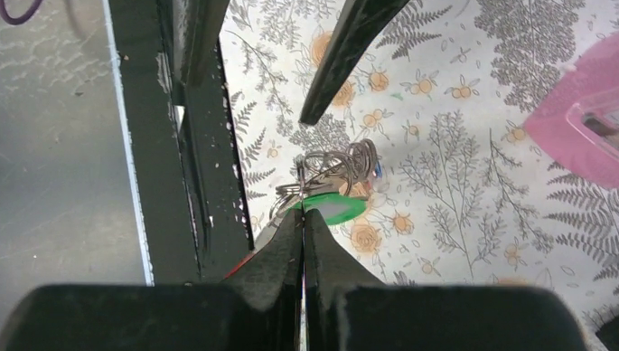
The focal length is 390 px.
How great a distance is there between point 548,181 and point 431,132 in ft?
0.365

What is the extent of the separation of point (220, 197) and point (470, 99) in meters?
0.267

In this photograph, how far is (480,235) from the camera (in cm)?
36.4

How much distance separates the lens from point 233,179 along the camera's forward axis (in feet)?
1.352

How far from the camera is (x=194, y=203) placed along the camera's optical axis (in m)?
0.422

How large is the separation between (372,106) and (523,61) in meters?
0.140

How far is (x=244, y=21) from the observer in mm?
406

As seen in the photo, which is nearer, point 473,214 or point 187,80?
point 187,80

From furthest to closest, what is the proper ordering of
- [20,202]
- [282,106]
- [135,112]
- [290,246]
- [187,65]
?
[20,202] > [135,112] > [282,106] > [187,65] > [290,246]

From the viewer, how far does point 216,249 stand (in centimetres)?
41.8

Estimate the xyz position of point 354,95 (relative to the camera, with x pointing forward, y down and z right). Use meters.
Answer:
(0.384, -0.079, 0.044)

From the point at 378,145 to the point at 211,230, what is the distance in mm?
196

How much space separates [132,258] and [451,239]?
342mm

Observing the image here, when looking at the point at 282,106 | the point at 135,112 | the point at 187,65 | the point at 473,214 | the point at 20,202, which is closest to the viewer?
the point at 187,65

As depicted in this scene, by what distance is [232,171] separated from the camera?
0.412 m

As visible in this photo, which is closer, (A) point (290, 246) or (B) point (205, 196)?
(A) point (290, 246)

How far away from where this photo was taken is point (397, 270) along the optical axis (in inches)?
14.99

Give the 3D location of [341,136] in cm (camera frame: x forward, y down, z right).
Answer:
(38.9, -3.9, 3.1)

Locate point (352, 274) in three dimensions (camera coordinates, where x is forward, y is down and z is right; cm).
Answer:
(8.4, 2.1, 0.9)

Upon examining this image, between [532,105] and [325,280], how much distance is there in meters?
0.346

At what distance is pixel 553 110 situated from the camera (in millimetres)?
311

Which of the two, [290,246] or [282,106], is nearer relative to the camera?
[290,246]

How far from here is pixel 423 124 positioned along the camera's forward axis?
37.2 cm
